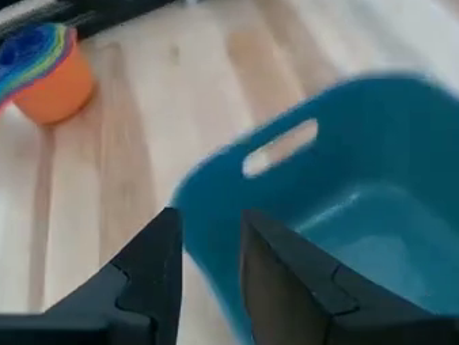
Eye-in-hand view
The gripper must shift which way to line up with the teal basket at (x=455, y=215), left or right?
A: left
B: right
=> B
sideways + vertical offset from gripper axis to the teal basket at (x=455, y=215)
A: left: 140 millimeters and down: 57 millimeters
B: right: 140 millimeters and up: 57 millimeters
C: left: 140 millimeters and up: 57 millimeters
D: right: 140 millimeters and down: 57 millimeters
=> D
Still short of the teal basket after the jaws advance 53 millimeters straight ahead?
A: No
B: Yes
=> B
